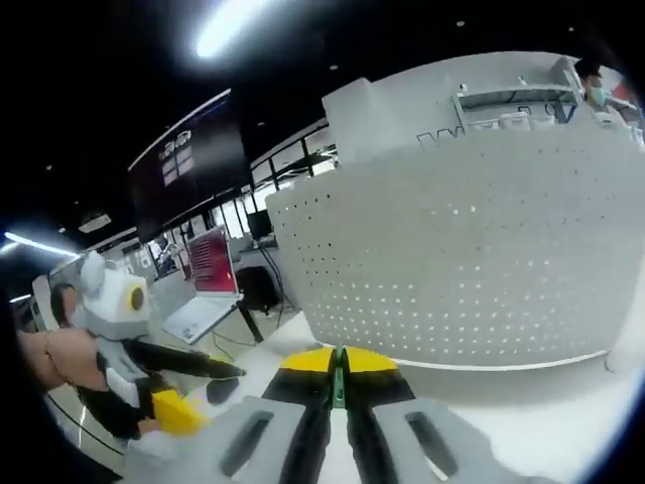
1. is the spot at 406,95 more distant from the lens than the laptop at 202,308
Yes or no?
Yes.
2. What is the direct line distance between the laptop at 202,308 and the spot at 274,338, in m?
Roughly 0.320m in a straight line.
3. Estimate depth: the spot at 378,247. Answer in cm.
The depth is 31.2cm.
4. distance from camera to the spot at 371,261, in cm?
32.8cm.
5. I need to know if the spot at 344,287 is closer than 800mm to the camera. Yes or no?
Yes.
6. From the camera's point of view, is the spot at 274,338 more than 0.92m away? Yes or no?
No.
